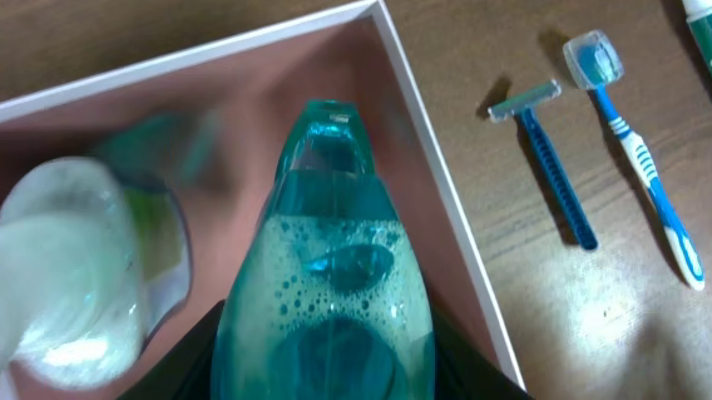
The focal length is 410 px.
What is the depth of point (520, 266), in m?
0.272
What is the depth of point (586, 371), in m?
0.270
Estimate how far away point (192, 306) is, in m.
0.248
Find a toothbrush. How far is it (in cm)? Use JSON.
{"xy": [593, 60], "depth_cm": 27.2}
